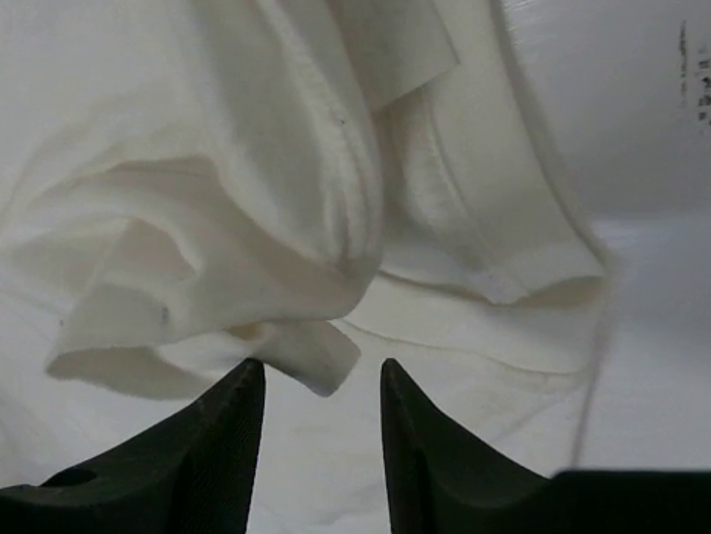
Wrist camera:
Depth comparison of the point at <36, 357> and the point at <635, 202>: the farther is the point at <36, 357>.
The depth of the point at <184, 166> is 186 millimeters.
The point at <405, 328> has a depth from the camera of 192 millimeters.
Between the point at <367, 315> and the point at <334, 525>, the one that comes first in depth is the point at <367, 315>.
From the look of it, the point at <130, 427> is 347 millimeters from the camera.
